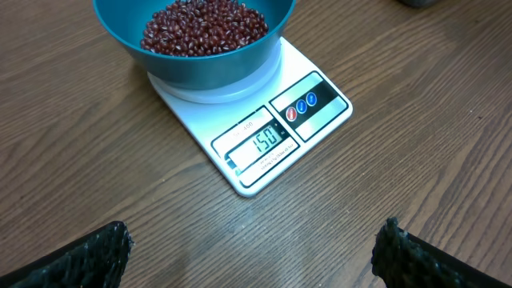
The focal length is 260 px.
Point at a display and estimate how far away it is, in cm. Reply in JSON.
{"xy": [267, 138], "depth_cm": 25.0}
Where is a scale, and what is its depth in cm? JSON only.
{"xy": [257, 121], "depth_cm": 25.4}
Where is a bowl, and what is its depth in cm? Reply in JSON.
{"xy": [206, 72], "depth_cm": 19.8}
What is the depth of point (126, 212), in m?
0.234
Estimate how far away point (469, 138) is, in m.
0.278
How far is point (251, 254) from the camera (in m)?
0.223
